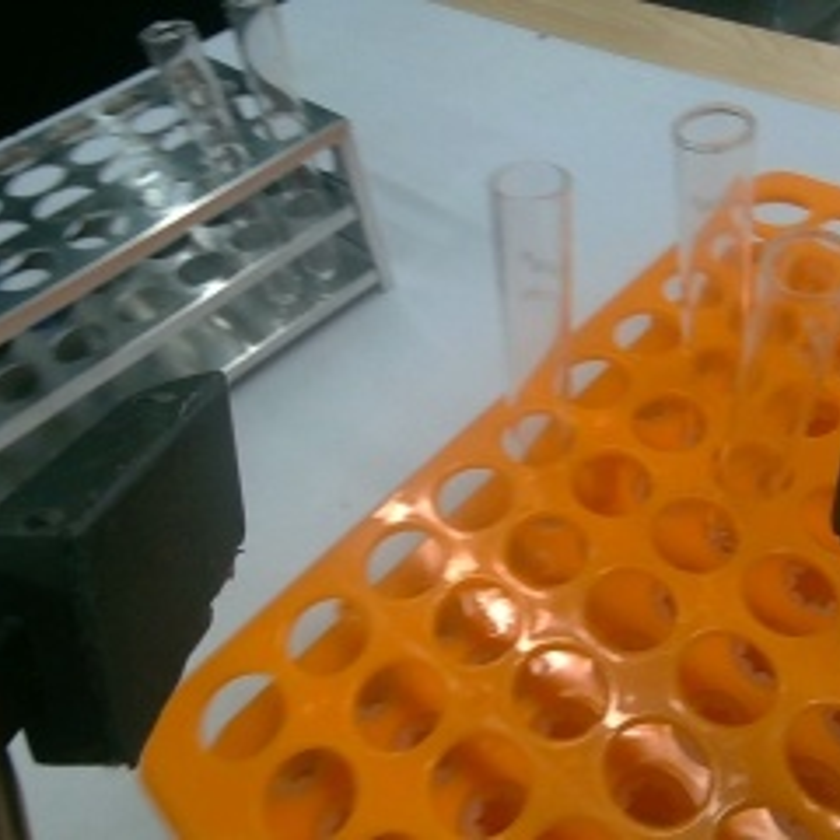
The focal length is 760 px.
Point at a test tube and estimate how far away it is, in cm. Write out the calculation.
Location: (530, 183)
Edge pixels: (498, 287), (568, 287)
Size in the image = 568 - 498 = 70 px
Real size ≈ 1.4 cm
Distance from the camera = focal length × real size / size in the image = 760 × 1.4 / 70 = 15.2 cm
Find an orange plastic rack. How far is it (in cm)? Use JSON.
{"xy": [586, 652], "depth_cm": 15.0}
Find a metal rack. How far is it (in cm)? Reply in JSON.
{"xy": [85, 267], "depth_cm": 21.9}
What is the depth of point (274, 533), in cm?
23.9
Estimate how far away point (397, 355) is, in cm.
28.3
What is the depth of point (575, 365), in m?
0.20
